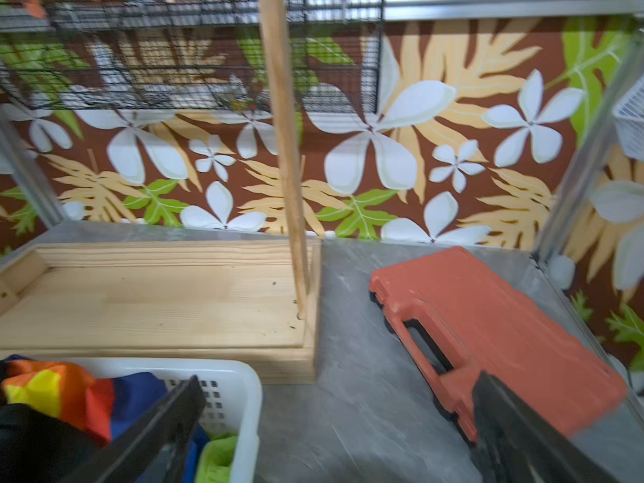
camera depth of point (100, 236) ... 65.8 centimetres.
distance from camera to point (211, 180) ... 62.9 centimetres.
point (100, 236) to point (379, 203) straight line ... 65.8 centimetres.
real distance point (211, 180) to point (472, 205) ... 57.3 centimetres.
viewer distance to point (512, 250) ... 57.8 centimetres.
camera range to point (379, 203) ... 58.4 centimetres.
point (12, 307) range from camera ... 48.2 centimetres.
